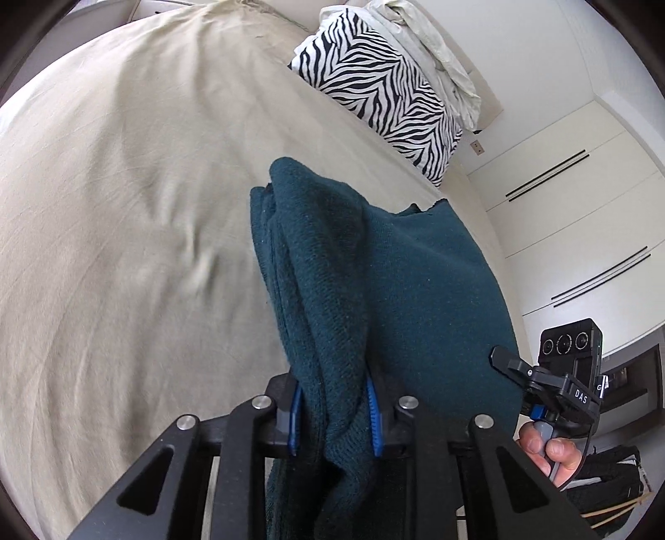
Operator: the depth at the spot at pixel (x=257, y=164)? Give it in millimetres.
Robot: The depth is 249 millimetres.
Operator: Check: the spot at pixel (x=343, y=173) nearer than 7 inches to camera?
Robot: No.
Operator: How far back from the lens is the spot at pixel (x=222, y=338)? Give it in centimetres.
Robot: Looks like 16.5 centimetres.
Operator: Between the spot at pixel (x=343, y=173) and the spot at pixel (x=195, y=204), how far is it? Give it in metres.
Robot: It's about 0.243 metres.
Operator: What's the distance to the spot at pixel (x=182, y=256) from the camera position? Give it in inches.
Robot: Roughly 6.4 inches from the viewpoint.
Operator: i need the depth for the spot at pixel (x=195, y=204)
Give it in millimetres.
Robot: Its depth is about 184 millimetres.
